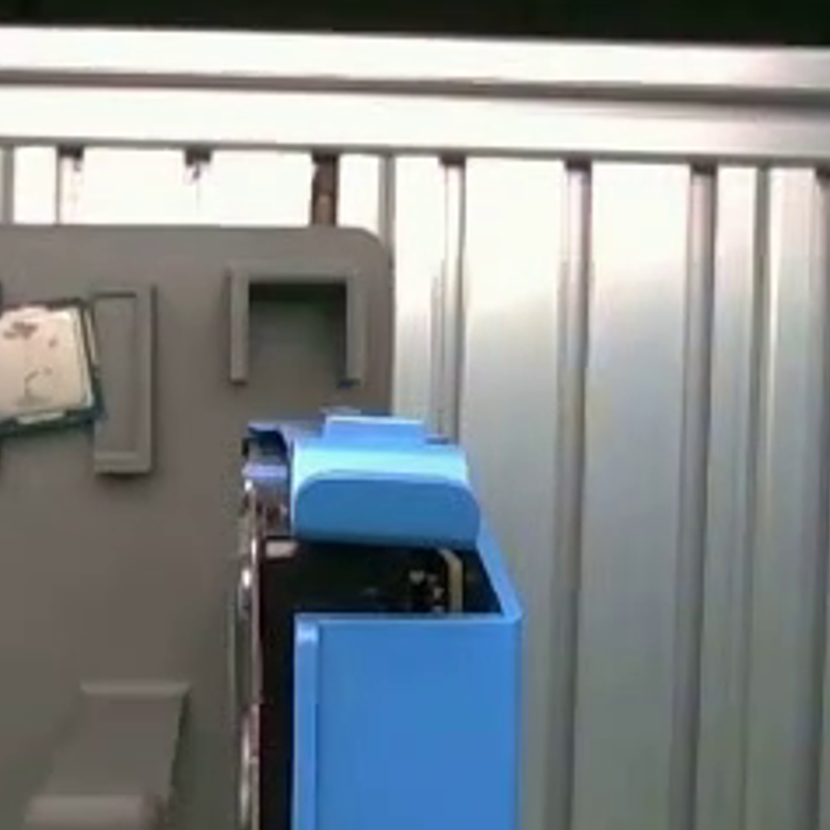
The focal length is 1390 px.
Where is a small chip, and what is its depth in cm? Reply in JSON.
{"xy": [33, 351], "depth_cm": 41.2}
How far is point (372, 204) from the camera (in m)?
0.43
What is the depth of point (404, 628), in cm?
11.8
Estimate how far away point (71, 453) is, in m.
0.42
